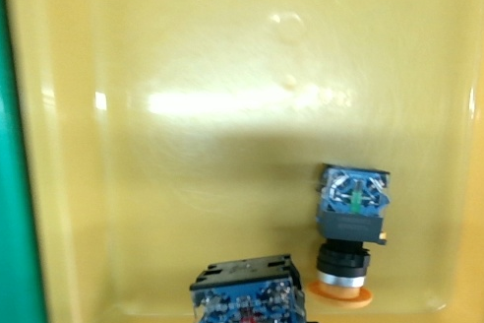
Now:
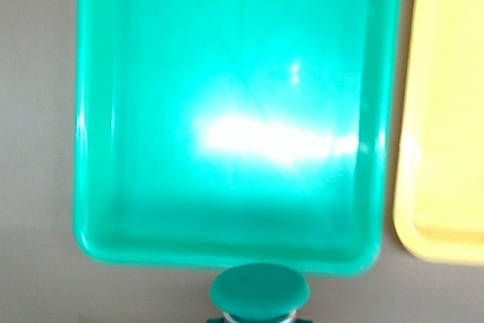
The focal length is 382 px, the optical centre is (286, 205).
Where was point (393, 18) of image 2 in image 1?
out of view
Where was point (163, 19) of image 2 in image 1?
out of view
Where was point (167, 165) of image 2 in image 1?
out of view
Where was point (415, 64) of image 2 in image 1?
[33, 98]
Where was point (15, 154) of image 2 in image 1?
out of view
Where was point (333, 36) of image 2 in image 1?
out of view
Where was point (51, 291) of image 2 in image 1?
out of view
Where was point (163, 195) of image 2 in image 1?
out of view
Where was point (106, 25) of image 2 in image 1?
out of view
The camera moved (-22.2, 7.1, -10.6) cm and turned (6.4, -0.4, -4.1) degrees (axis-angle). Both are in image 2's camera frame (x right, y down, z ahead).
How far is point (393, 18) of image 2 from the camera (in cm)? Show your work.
Match in image 1: out of view, so can't triangulate
Depth by eye ≈ 30.0 cm
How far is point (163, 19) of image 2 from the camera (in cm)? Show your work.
Match in image 1: out of view, so can't triangulate
Depth by eye ≈ 31.6 cm
